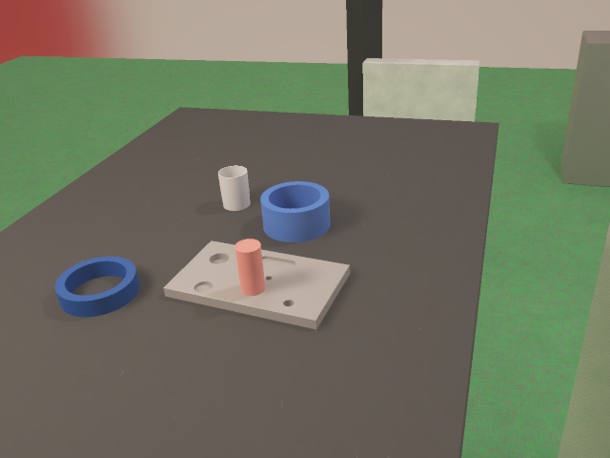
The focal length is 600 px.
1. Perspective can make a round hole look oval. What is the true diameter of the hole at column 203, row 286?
0.02 m
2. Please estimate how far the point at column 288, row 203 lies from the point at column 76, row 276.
0.32 m
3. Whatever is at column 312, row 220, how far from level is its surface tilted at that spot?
90°
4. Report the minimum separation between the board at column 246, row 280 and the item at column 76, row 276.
0.04 m
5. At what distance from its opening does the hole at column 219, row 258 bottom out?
0.01 m
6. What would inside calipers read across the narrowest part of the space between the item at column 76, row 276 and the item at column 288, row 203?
0.19 m
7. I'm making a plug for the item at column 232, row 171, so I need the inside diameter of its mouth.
0.04 m
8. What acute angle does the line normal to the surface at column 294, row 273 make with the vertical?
0°
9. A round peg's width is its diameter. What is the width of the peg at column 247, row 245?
0.03 m
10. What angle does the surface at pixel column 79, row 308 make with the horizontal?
90°
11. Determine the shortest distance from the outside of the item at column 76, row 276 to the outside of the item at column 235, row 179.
0.20 m
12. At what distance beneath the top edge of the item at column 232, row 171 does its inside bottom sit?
0.05 m
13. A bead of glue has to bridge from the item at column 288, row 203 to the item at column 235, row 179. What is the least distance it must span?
0.05 m
